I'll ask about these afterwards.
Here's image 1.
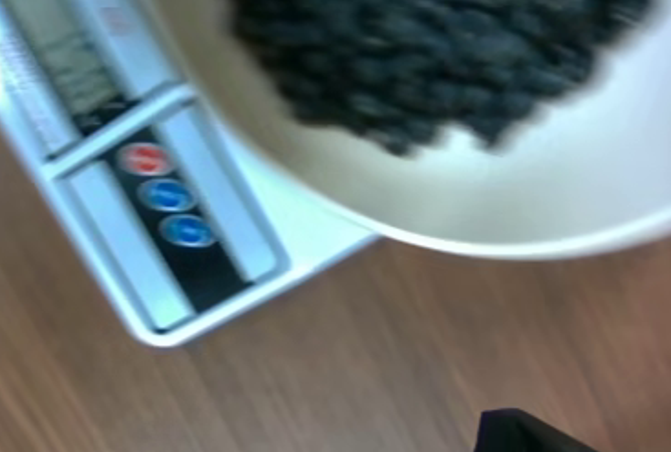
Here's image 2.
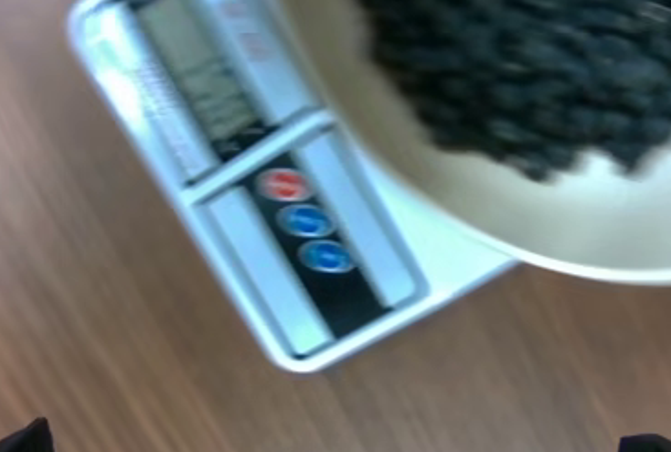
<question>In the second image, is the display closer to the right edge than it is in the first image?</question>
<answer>yes</answer>
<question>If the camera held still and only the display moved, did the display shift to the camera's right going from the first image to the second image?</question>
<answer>yes</answer>
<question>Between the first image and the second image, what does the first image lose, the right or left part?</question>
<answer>left</answer>
